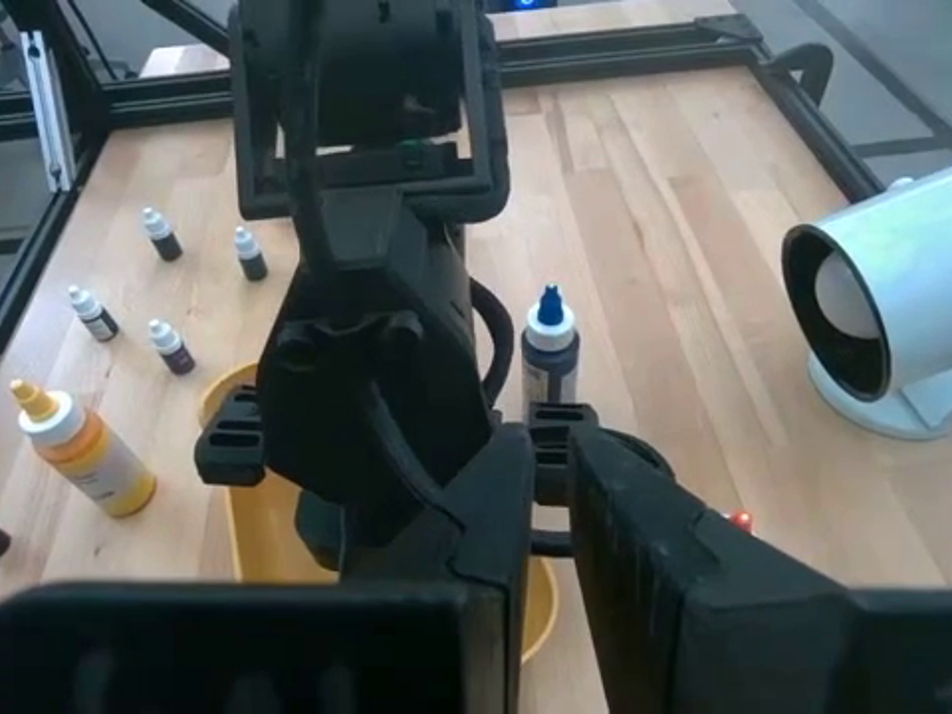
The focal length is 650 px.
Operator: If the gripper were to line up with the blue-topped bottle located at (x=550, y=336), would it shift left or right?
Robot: right
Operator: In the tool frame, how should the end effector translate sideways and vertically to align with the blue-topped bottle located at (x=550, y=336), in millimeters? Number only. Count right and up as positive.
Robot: [24, -62]
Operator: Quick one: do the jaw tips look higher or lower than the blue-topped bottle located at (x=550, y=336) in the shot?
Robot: lower
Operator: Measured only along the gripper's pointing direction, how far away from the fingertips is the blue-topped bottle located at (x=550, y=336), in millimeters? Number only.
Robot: 248
